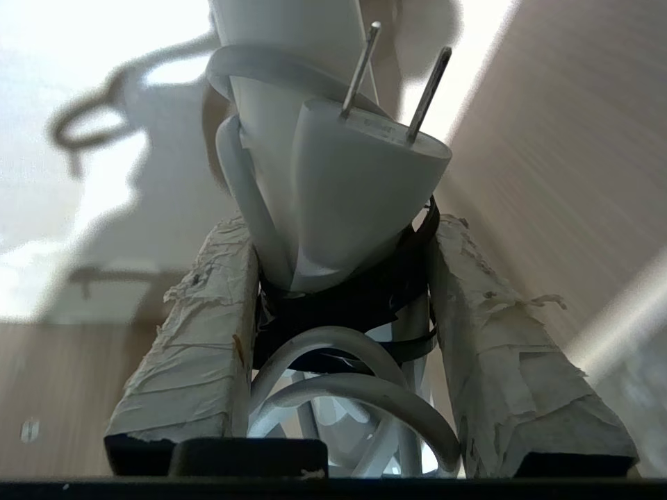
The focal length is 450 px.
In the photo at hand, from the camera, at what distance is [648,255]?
0.233 m

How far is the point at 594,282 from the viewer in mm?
261

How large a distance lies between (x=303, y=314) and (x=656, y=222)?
203mm

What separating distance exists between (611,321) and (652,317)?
2.2cm

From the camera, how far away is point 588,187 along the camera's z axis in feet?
0.856

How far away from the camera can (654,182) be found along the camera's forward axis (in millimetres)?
229

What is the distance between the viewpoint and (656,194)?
229 mm

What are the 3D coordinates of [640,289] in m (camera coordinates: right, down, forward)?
(0.157, 0.021, 0.236)

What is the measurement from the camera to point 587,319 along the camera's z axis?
0.870ft

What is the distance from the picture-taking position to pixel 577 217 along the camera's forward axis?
0.269 m

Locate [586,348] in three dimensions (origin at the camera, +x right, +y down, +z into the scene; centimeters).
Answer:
(14.6, 5.7, 26.5)

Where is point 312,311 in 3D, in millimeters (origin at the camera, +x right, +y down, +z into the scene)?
(-6, 17, 120)

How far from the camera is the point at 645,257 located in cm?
23.4

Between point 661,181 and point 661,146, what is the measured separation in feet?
0.056

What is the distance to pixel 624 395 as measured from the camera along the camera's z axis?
243mm
